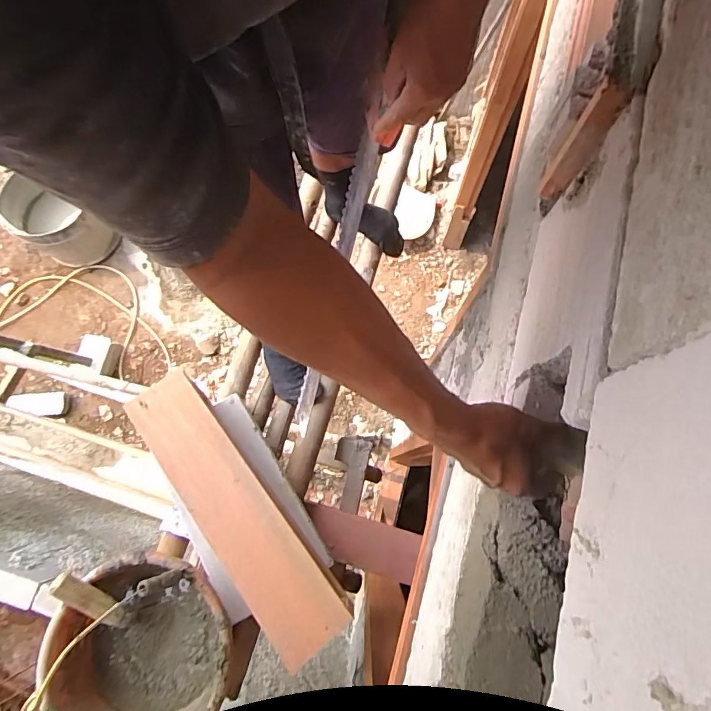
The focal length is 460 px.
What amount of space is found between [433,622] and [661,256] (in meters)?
0.43

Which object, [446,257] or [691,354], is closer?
[691,354]

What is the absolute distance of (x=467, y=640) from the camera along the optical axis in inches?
16.61

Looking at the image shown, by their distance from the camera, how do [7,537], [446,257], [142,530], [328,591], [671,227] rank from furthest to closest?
[446,257] > [142,530] > [7,537] > [328,591] > [671,227]

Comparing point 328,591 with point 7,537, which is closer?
point 328,591

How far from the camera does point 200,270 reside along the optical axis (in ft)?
0.84

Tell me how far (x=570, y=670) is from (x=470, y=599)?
22.3 cm

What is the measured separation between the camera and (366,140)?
21.19 inches

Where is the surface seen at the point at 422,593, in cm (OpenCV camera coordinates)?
(8.3, 29.5, 56.7)

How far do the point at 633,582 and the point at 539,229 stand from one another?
0.41m

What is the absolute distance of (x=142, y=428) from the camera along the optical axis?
73.5cm

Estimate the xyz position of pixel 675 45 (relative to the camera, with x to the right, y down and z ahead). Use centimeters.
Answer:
(20.5, -19.8, 29.3)

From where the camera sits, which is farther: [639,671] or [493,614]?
[493,614]

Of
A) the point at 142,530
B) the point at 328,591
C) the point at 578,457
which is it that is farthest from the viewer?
the point at 142,530

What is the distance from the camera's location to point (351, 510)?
3.261 feet

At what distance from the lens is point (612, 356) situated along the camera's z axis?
0.880 ft

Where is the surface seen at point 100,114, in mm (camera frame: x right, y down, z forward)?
(-97, -92, 174)

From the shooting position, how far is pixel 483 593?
427mm

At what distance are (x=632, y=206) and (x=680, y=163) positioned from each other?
0.05 metres

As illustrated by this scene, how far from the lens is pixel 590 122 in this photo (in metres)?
0.39

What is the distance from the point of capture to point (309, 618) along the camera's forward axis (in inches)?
25.57

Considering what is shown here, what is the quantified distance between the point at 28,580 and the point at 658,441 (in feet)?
5.89

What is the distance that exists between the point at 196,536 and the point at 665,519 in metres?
0.82
